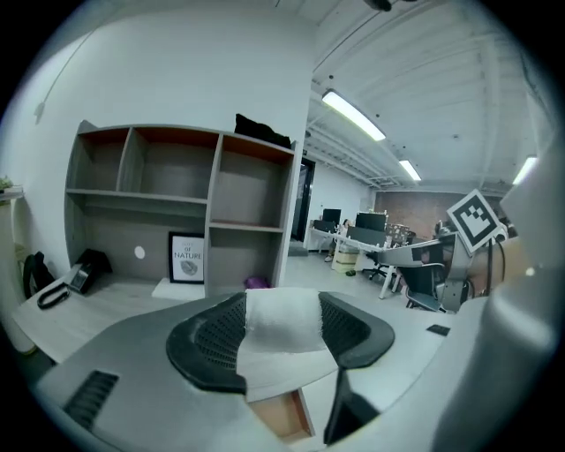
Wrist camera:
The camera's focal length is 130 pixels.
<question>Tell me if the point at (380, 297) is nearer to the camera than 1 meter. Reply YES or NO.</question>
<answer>NO</answer>
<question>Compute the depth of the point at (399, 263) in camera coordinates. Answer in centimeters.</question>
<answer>I'd say 15.8 centimeters.</answer>
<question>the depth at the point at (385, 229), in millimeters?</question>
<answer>Somewhere near 1790 millimeters.</answer>
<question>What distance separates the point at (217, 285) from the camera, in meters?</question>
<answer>Estimated at 0.507 meters.</answer>
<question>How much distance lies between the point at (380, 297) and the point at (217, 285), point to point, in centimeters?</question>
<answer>~236.2 centimeters</answer>
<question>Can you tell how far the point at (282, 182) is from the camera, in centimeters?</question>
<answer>That's 51.0 centimeters.</answer>
